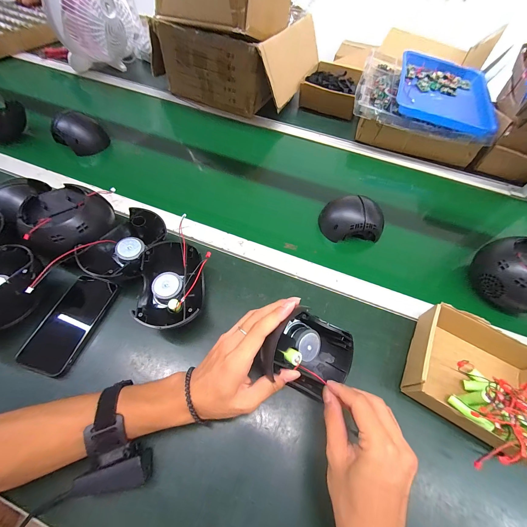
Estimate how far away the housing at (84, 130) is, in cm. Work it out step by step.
Edges: (54, 116), (106, 149)
True size ~ 14.6 cm
Size in pixels = sqrt((106 - 54)**2 + (149 - 116)**2) = 62 px
Focal length ~ 240 px
Depth = focal length * true size / size in pixels = 240 * 14.6 / 62 = 56.5 cm
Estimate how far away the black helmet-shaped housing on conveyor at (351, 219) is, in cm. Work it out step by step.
Edges: (317, 218), (384, 219)
True size ~ 13.3 cm
Size in pixels = sqrt((384 - 317)**2 + (219 - 218)**2) = 67 px
Depth = focal length * true size / size in pixels = 240 * 13.3 / 67 = 47.6 cm
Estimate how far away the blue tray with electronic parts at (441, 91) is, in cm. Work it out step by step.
Edges: (396, 92), (498, 124)
True size ~ 29.6 cm
Size in pixels = sqrt((498 - 396)**2 + (124 - 92)**2) = 107 px
Depth = focal length * true size / size in pixels = 240 * 29.6 / 107 = 66.4 cm
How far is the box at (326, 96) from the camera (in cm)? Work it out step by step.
Edges: (299, 87), (354, 99)
True size ~ 18.6 cm
Size in pixels = sqrt((354 - 299)**2 + (99 - 87)**2) = 56 px
Depth = focal length * true size / size in pixels = 240 * 18.6 / 56 = 79.7 cm
